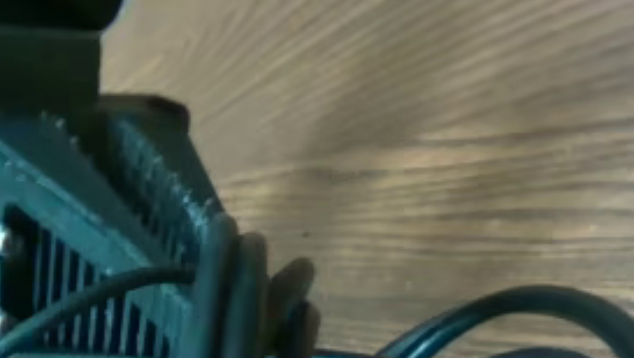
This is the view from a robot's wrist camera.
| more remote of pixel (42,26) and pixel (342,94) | Pixel (342,94) |
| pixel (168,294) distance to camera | 141 mm |
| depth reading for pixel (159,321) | 143 mm |
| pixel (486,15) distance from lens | 333 mm |
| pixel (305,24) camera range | 445 mm |
